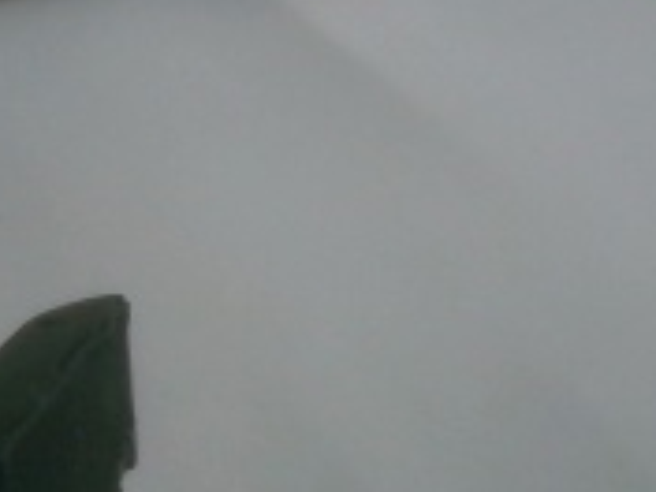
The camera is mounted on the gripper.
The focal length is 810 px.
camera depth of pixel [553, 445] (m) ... 0.21
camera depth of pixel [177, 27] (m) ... 0.35
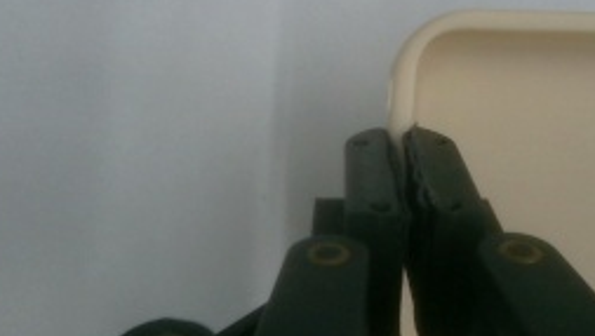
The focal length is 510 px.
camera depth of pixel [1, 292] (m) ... 0.13
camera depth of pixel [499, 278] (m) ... 0.06
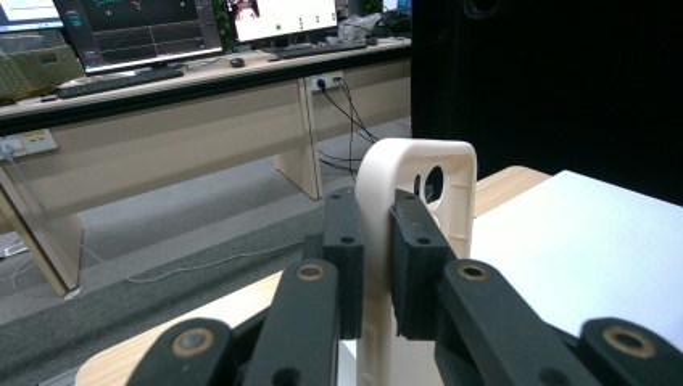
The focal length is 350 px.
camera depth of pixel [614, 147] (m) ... 1.04
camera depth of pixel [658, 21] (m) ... 0.86
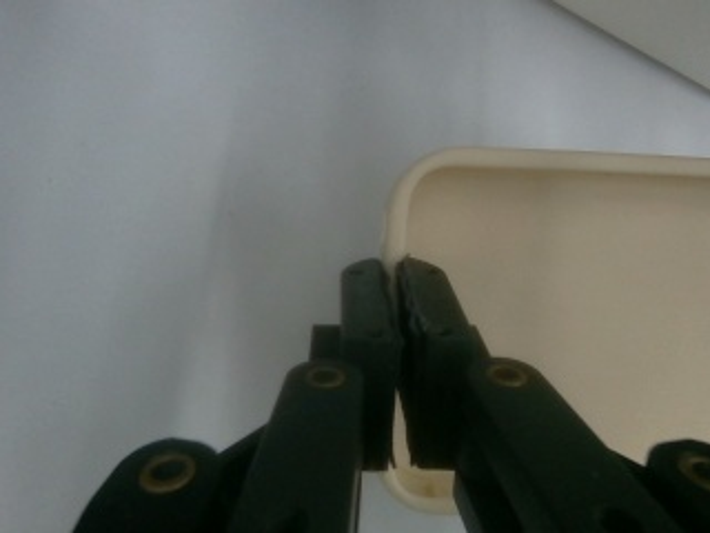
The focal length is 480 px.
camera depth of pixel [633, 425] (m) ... 0.13
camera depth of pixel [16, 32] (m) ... 0.14
